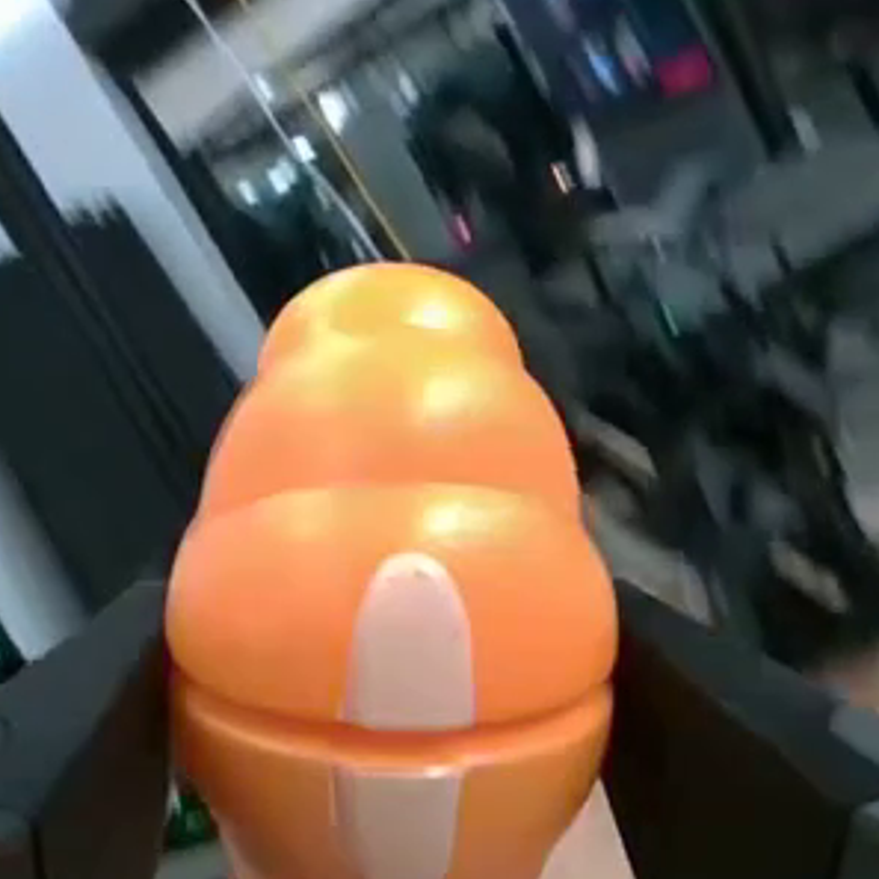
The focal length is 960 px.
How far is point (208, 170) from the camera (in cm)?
384.2
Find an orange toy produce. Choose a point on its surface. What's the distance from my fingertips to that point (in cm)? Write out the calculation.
Where the fingertips would meet: at (393, 624), depth ≈ 10.9 cm
Orange toy produce: at (389, 581), depth ≈ 7.9 cm
Forward = object depth − fingertip depth = 7.9 − 10.9 = -3.0 cm
Right of the fingertips ≈ -0.3 cm
Down from the fingertips ≈ -0.9 cm
Distance = √(forward² + right² + down²) = √((-3.0)² + (-0.3)² + (-0.9)²) = 3.1 cm
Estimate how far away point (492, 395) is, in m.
0.090
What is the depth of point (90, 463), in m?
3.281
